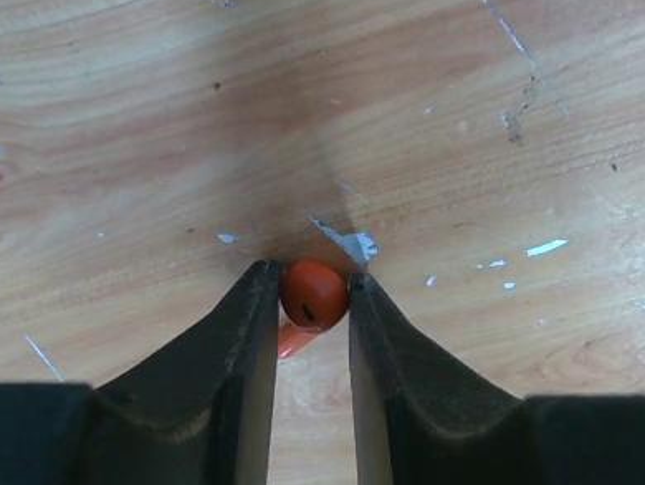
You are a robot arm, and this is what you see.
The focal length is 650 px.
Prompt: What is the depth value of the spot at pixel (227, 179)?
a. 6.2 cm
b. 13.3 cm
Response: b

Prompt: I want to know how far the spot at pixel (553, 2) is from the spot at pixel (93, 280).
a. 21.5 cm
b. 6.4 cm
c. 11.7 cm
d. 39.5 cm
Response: c

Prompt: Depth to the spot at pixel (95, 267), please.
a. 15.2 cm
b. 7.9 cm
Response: a

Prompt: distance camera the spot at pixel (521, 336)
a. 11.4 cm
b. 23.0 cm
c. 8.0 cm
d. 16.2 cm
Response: d

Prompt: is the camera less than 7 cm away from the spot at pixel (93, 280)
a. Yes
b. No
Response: b

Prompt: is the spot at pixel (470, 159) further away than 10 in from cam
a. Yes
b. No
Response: b

